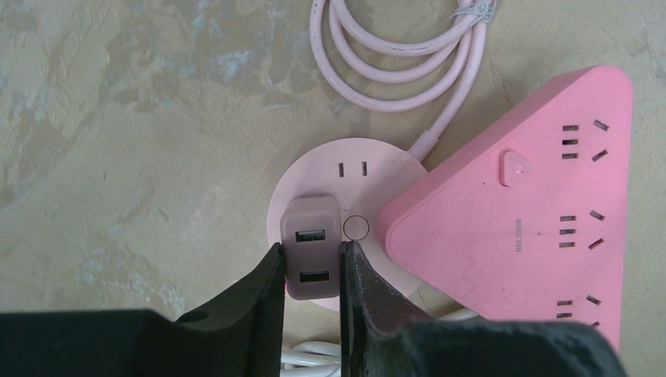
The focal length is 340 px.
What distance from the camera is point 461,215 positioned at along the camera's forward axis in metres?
0.155

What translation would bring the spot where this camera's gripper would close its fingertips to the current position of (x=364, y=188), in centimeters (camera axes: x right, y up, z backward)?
(2.2, 2.6, -3.2)

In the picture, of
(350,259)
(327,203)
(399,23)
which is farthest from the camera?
(399,23)

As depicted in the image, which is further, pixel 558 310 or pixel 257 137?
pixel 257 137

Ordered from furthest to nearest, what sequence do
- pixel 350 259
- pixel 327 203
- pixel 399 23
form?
1. pixel 399 23
2. pixel 327 203
3. pixel 350 259

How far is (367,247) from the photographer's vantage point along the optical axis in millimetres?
182

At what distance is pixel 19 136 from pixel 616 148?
0.336m

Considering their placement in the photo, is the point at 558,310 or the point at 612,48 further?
the point at 612,48

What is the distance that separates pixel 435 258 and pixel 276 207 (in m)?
0.085

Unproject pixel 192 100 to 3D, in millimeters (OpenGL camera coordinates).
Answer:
(-90, 56, -209)

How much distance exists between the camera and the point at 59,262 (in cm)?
22.2

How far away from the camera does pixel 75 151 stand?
0.213 meters

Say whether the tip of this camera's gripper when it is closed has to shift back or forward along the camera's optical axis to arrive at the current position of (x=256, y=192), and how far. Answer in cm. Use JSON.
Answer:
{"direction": "forward", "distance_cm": 6.7}

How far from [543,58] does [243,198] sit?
0.206 meters

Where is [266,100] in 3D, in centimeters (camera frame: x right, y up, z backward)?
(-4.4, 5.6, -20.8)

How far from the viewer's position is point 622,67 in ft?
0.674

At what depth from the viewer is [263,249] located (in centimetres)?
22.0

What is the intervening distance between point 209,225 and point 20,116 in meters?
0.136

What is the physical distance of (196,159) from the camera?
8.39 inches

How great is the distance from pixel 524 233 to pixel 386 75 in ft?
0.378

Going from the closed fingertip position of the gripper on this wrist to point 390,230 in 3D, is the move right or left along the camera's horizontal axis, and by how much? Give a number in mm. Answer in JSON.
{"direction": "right", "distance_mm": 32}

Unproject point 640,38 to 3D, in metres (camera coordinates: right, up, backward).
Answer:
(0.184, 0.093, -0.203)

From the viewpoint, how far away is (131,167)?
214 mm

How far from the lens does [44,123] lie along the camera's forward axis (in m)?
0.210

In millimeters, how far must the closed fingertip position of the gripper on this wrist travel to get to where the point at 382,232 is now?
32

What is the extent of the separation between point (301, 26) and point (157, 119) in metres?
0.106
